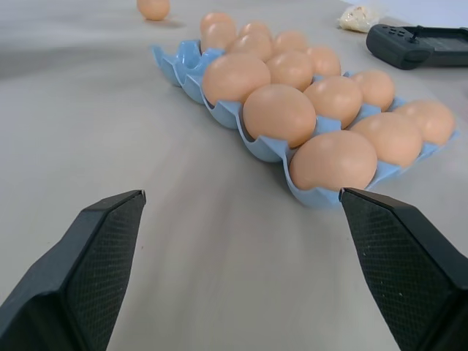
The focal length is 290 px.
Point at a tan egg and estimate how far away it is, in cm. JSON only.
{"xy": [278, 112], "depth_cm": 17.4}
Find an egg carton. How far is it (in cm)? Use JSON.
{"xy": [184, 67], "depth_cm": 25.4}
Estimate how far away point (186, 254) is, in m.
0.141
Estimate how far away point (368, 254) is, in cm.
8.6
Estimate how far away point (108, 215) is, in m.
0.073
